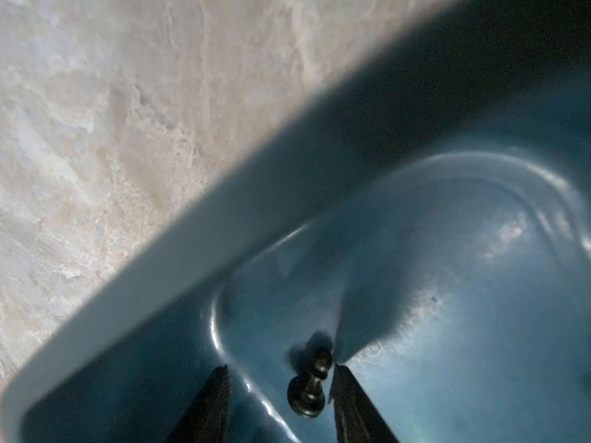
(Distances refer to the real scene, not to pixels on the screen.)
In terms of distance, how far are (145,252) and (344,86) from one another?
0.338 feet

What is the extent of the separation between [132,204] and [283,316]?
79mm

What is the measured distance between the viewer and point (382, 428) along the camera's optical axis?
0.060 metres

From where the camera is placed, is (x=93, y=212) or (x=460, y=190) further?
(x=93, y=212)

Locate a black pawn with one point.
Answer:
(308,387)

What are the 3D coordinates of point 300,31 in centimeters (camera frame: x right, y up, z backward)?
(0.1, 4.8, -7.2)

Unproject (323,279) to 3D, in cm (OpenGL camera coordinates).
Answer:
(0.9, -2.0, -8.9)

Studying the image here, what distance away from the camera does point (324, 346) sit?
9.8cm

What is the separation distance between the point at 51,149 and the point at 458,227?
16.0cm

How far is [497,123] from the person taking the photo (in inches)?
2.64

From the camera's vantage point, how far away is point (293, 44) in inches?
2.87

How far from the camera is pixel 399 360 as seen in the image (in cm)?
9.3

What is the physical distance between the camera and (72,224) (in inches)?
4.54

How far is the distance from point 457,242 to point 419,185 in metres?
0.020

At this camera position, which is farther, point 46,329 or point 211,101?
point 46,329

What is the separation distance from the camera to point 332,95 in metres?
0.074

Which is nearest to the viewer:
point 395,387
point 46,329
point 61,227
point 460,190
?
point 460,190

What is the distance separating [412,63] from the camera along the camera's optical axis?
0.223 ft
